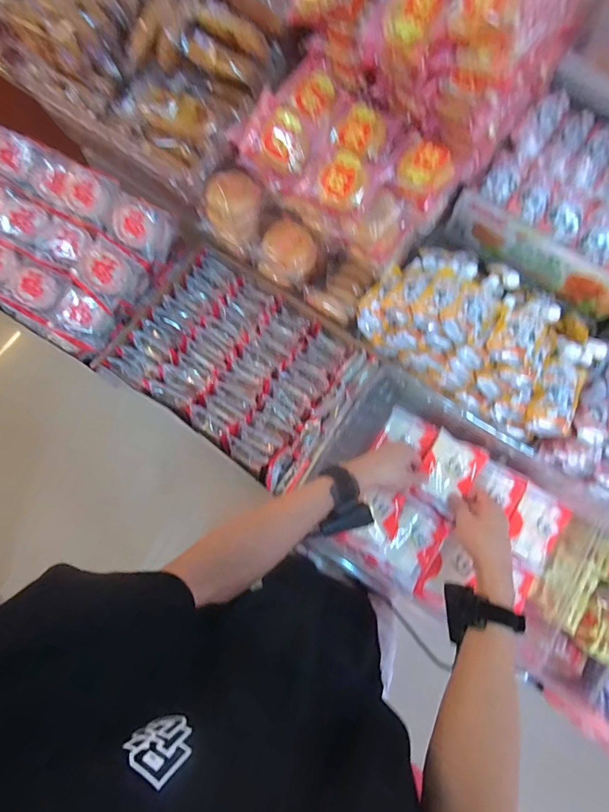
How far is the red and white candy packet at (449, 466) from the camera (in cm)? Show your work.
Endpoints: (468, 443), (433, 505)
Real span ≈ 10.6 cm
Span in the image = √((468 − 433)² + (505 − 443)²) = 71 px
Focal length ≈ 390 px
Distance from the camera = focal length × real span ÷ span in the image = 390 × 10.6 ÷ 71 = 58.2 cm
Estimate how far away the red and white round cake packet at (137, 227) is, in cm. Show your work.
Endpoints: (109, 213), (172, 244)
Real span ≈ 10.8 cm
Span in the image = √((172 − 109)² + (244 − 213)²) = 70 px
Distance from the camera = focal length × real span ÷ span in the image = 390 × 10.8 ÷ 70 = 60.2 cm
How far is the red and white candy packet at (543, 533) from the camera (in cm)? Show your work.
Endpoints: (551, 496), (516, 557)
Real span ≈ 10.3 cm
Span in the image = √((551 − 516)² + (557 − 496)²) = 70 px
Distance from the camera = focal length × real span ÷ span in the image = 390 × 10.3 ÷ 70 = 57.4 cm
